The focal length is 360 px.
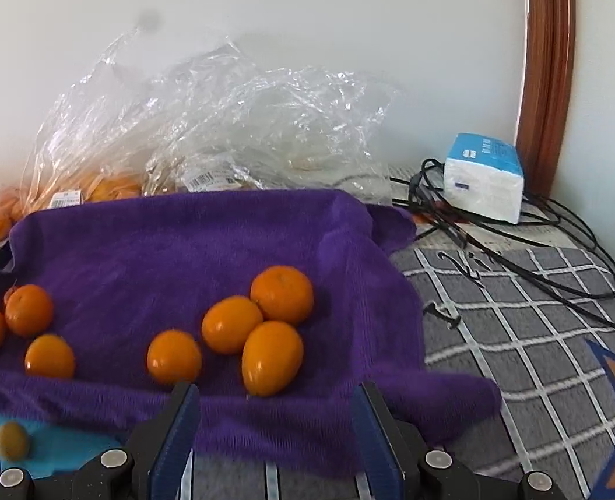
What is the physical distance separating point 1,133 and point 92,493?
56.4 cm

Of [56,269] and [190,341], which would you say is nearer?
[190,341]

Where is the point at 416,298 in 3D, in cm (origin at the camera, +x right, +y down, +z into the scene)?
(7.4, 3.1, 23.4)

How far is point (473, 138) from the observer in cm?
41.7

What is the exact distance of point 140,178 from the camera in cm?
37.9

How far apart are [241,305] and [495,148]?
1.174 ft

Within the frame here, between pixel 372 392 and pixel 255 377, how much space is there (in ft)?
0.287

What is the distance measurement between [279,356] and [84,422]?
0.115 metres

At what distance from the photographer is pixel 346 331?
0.201 meters

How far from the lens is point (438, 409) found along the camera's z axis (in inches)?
5.26

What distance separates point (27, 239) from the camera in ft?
0.922

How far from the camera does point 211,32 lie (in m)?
0.370

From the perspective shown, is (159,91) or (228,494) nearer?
(228,494)

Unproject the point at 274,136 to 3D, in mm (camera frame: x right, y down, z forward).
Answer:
(-34, -126, 380)

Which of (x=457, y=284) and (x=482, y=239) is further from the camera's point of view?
(x=482, y=239)

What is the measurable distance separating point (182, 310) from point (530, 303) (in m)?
0.266

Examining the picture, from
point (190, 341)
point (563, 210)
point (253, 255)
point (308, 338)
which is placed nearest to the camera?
point (190, 341)

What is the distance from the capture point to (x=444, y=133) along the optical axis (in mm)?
479

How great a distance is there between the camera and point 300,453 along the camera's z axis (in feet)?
0.469

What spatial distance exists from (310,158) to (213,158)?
0.109 metres

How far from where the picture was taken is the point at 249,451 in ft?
0.484

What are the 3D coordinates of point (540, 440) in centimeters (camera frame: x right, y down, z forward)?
(13.2, 9.8, 14.6)

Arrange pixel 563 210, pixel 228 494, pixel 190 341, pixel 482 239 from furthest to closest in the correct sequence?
pixel 563 210
pixel 482 239
pixel 190 341
pixel 228 494
